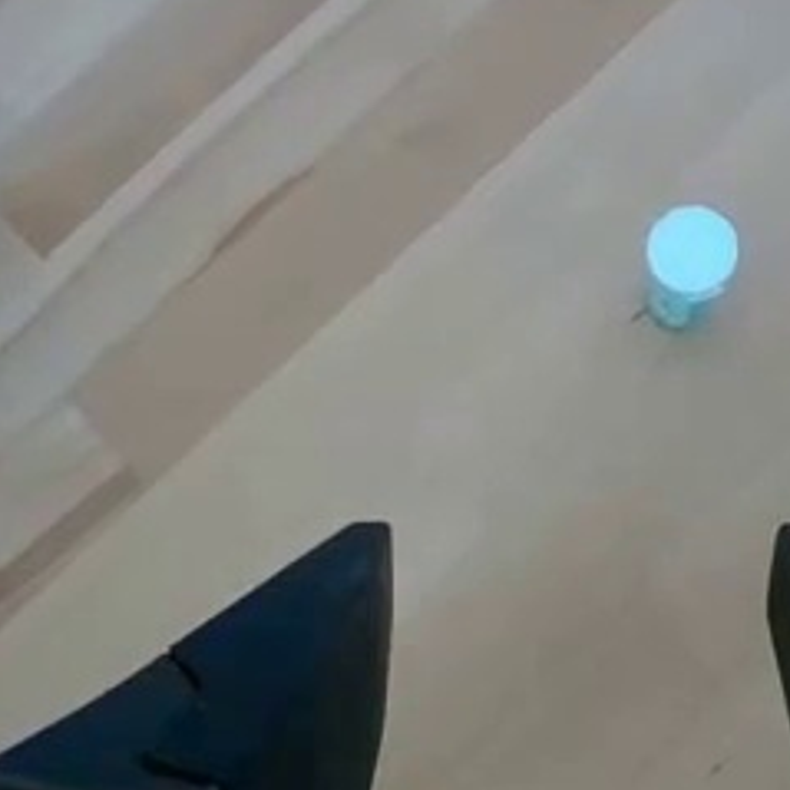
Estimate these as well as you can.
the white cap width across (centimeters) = 2.6
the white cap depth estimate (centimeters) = 31.5
